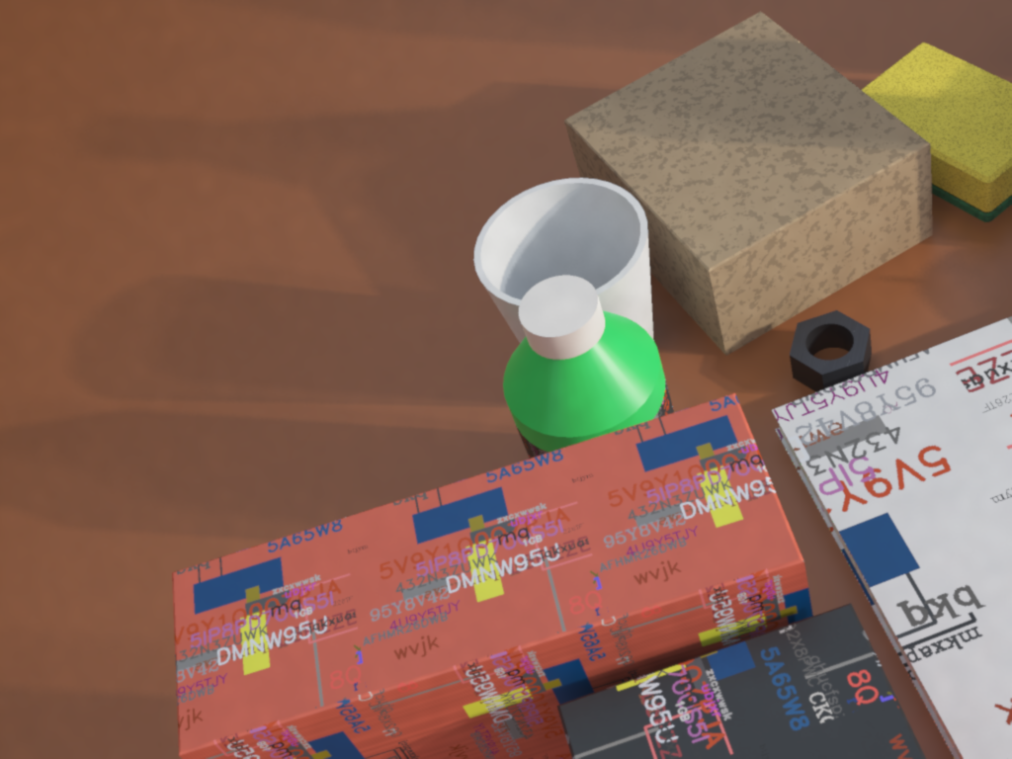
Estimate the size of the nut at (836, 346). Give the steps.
Actual span ~ 3.6 cm
Edge pixels: (791, 362), (869, 336)
Apparent span = sqrt((869 - 791)**2 + (362 - 336)**2) = 82 px
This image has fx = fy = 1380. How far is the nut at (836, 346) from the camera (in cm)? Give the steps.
Depth = focal length * actual span / apparent span = 1380 * 3.6 / 82 = 60.6 cm
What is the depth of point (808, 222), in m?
0.607
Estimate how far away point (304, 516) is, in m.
0.645
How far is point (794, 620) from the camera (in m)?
0.346
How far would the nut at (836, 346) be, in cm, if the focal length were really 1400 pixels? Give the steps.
Depth = focal length * actual span / apparent span = 1400 * 3.6 / 82 = 61.5 cm
